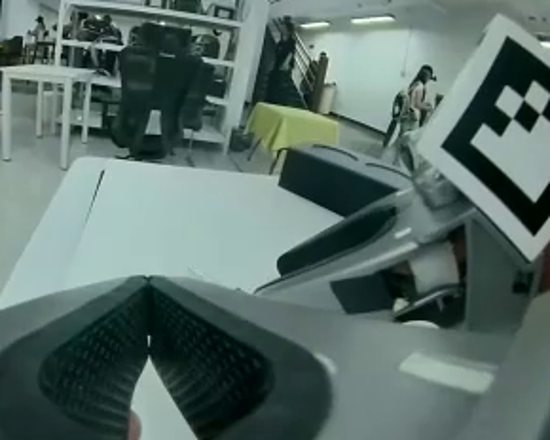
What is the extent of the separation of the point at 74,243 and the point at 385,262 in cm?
24.1

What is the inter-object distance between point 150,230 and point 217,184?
16.8 cm

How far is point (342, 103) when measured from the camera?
245.46 inches

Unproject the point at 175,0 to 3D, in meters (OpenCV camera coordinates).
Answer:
(-0.837, -2.197, 2.224)

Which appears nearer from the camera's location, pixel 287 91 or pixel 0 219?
pixel 0 219

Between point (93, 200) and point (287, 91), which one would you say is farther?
point (287, 91)

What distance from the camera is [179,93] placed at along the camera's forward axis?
5.052 ft

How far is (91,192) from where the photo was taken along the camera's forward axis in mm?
298

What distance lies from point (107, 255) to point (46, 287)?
6.4 centimetres

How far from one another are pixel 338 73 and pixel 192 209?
669.6 cm

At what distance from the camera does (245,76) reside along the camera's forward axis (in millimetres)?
3137

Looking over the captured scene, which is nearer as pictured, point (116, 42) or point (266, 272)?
point (266, 272)

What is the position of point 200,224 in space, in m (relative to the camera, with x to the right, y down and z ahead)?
(-0.083, 0.007, 0.328)

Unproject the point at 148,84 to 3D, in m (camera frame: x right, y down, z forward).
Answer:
(-0.670, -0.757, 1.372)

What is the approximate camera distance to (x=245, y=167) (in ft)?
9.686

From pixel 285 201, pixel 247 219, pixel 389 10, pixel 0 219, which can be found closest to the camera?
pixel 247 219

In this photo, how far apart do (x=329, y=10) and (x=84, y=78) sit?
5083 millimetres

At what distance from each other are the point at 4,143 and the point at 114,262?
2250 mm

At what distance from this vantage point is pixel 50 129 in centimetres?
224.0

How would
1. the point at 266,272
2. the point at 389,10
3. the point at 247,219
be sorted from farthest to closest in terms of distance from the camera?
the point at 389,10, the point at 247,219, the point at 266,272

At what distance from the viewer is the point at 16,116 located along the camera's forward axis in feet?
7.205

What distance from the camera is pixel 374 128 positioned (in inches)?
230.48

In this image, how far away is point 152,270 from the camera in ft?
0.791
